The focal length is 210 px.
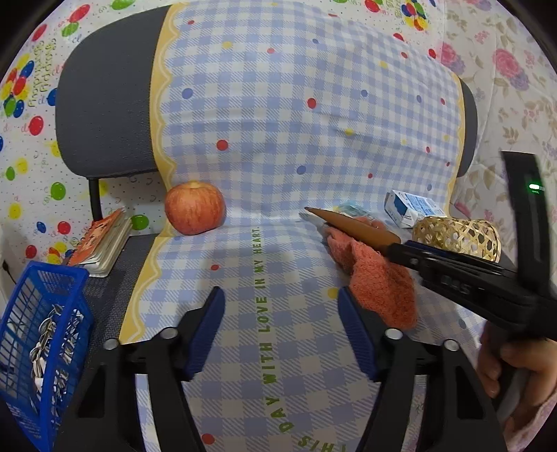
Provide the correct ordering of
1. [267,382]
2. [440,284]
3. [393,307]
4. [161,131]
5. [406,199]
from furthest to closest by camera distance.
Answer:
[406,199] → [161,131] → [393,307] → [267,382] → [440,284]

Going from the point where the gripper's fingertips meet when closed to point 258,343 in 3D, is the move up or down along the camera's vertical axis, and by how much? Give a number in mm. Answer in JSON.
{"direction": "down", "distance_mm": 52}

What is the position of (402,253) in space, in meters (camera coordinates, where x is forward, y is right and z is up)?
(0.163, 0.106, -0.015)

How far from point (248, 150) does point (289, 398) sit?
27.1 centimetres

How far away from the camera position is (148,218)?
0.420 metres

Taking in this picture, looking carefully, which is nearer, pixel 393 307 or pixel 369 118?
pixel 393 307

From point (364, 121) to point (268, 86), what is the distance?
0.497 ft

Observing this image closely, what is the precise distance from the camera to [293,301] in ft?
0.622

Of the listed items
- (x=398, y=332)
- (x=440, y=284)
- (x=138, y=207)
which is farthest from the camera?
(x=138, y=207)

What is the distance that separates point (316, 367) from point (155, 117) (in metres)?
0.318

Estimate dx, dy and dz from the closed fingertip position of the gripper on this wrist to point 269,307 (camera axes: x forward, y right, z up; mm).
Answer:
(55, -9, -29)

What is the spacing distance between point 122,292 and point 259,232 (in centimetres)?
18.6

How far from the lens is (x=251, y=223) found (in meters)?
0.315

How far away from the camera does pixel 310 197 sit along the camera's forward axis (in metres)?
0.333

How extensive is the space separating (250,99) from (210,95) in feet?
0.163

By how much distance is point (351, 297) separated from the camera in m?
0.101

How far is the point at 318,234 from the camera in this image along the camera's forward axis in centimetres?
29.6

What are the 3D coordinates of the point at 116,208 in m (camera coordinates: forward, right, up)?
(0.368, -0.361, 0.062)

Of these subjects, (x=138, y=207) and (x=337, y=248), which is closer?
(x=337, y=248)

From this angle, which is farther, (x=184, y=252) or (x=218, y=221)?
(x=218, y=221)

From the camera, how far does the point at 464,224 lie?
0.206m

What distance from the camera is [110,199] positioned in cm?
34.9

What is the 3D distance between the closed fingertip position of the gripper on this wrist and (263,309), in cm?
6.4

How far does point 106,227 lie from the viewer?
0.708 ft

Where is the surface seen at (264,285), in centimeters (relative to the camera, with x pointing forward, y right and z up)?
(20.5, -1.5, -4.8)

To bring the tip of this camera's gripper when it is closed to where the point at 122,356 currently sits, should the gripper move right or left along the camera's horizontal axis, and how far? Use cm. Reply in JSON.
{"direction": "left", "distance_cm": 6.1}

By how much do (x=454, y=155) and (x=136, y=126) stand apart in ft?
1.905
